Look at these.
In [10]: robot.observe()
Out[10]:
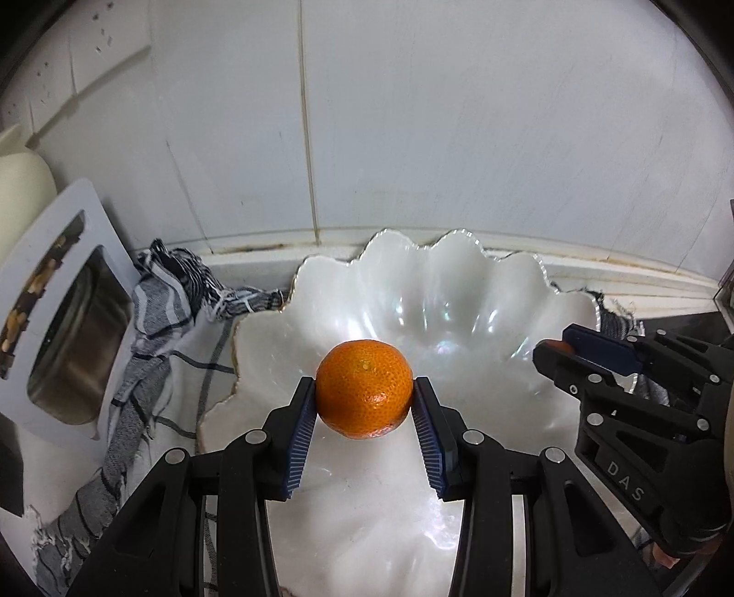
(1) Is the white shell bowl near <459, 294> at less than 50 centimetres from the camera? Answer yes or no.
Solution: Yes.
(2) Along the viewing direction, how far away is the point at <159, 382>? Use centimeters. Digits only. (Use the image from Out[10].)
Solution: 18
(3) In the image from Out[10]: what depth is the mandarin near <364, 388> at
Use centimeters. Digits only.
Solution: 10
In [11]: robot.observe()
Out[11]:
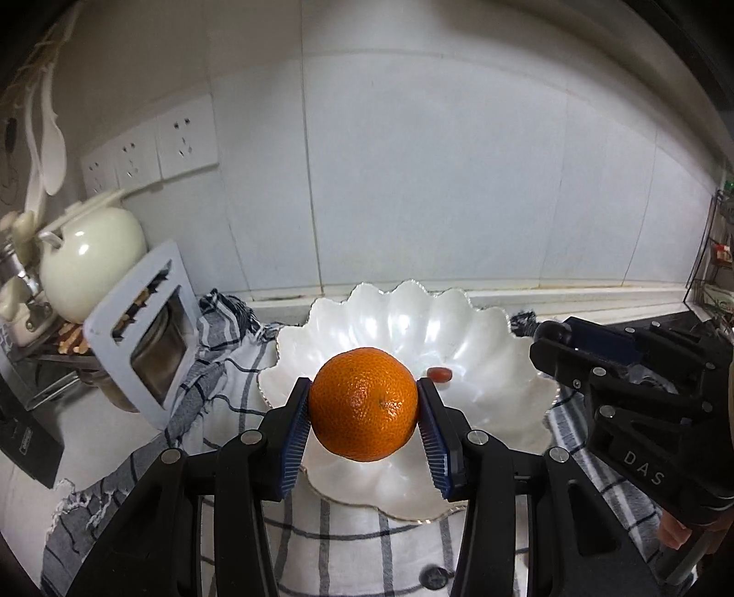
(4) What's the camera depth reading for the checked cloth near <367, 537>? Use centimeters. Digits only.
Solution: 18
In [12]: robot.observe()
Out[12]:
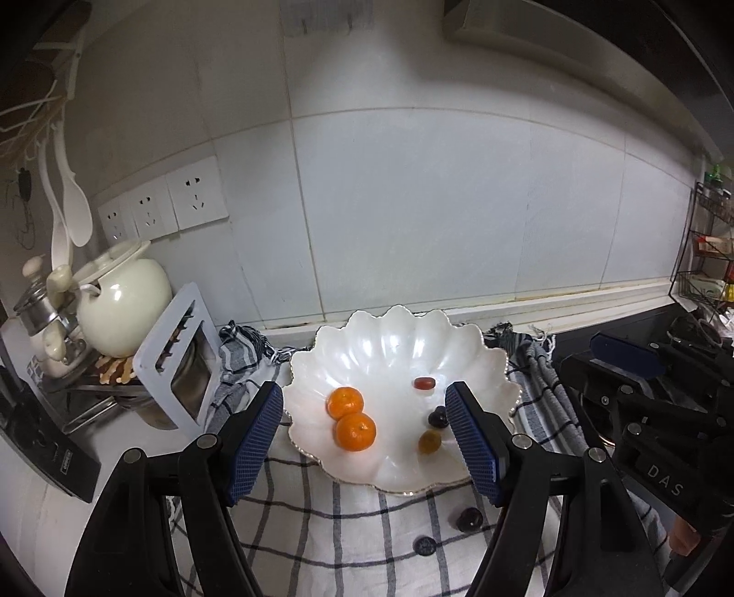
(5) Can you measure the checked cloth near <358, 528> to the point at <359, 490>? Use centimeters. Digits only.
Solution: 5
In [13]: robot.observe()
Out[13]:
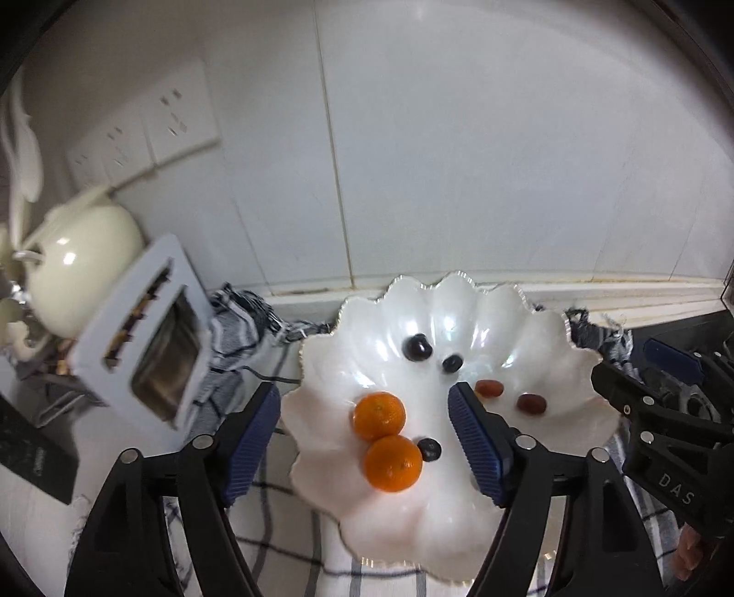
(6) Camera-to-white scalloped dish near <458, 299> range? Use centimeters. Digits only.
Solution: 30
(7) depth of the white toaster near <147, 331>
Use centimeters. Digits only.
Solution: 21
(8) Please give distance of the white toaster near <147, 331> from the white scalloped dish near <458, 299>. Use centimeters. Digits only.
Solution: 32
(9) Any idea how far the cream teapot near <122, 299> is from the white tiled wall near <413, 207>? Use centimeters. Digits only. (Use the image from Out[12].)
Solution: 40
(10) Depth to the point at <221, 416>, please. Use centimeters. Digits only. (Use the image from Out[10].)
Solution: 12
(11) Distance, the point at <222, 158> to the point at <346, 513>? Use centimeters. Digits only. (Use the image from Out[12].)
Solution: 45
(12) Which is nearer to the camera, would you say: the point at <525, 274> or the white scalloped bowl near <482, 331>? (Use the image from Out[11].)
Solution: white scalloped bowl near <482, 331>
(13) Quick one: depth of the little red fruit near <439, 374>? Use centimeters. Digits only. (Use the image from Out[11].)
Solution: 30
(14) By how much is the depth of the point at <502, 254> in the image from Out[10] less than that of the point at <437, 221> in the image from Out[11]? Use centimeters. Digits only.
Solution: 9
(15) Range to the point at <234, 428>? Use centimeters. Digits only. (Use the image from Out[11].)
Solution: 27
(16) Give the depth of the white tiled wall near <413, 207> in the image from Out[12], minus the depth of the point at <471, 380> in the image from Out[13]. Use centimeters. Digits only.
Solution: 9
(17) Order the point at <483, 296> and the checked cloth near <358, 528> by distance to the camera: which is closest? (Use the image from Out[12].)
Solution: checked cloth near <358, 528>
